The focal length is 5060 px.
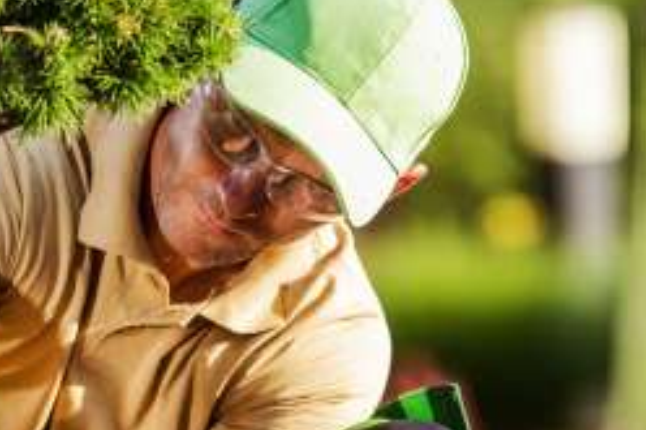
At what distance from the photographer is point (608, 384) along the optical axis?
25128 mm

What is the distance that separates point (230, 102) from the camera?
6.89m

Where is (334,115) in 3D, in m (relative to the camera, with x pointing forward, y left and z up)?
(6.87, -0.02, 0.13)

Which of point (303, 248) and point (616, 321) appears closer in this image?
point (303, 248)

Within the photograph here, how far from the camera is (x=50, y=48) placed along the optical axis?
5797mm

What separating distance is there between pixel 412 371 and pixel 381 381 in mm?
11047

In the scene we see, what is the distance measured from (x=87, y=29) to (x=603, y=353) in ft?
63.1

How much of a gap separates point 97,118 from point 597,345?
1761cm

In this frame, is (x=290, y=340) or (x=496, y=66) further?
(x=496, y=66)

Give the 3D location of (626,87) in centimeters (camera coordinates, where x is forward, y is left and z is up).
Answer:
(2704, -162, 68)

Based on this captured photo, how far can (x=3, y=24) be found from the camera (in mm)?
5905

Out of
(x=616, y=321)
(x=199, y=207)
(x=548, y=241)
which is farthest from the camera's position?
(x=548, y=241)

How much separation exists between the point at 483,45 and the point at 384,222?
8.69ft

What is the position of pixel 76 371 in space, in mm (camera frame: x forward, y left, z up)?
(7437, 362, -230)

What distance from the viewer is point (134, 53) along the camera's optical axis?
5.92m

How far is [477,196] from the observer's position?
31.4 m

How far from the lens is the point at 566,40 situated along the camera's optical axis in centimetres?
2587

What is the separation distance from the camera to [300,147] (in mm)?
6770

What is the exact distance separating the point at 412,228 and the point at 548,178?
10.7ft

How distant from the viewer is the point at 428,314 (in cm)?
2396

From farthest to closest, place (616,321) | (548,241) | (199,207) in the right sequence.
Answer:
(548,241) → (616,321) → (199,207)

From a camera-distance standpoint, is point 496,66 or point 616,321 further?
point 496,66

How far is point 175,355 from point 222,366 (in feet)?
0.25
